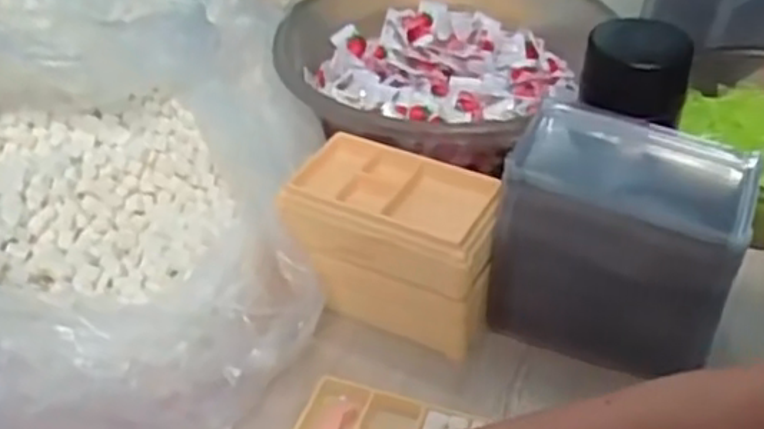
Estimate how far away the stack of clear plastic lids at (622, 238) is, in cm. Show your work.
Edges: (503, 176), (748, 247)
Actual size ≈ 16.0 cm
Size in the image = √((748 − 503)² + (247 − 176)²) = 255 px
Focal length ≈ 850 px
Depth = focal length × actual size / size in the image = 850 × 16.0 / 255 = 53.3 cm
